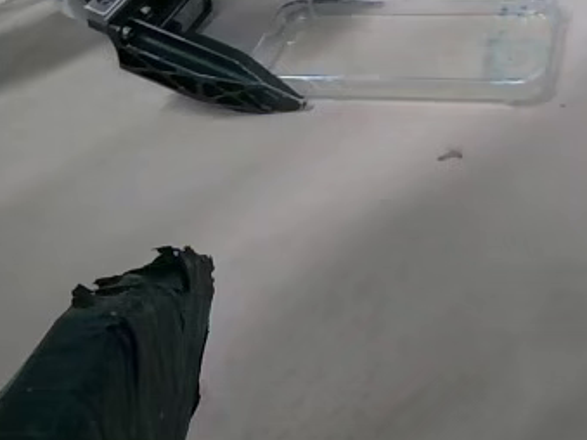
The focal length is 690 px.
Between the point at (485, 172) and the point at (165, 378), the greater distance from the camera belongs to the point at (485, 172).
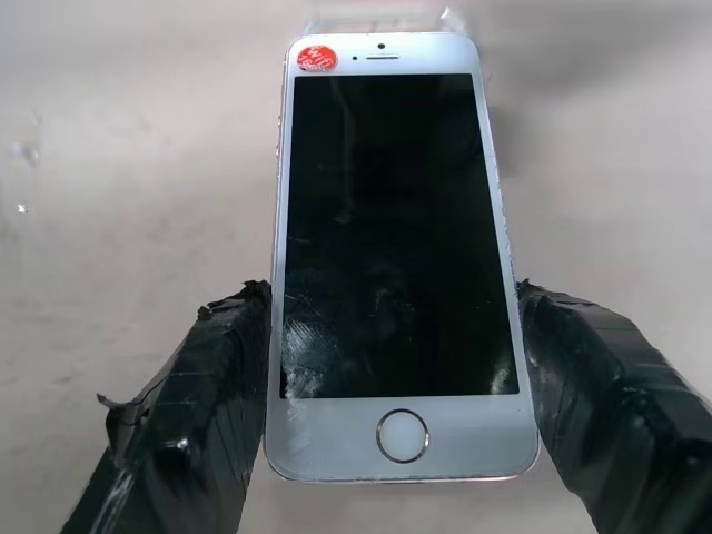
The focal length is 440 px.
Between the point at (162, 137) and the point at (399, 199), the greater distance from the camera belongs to the point at (162, 137).
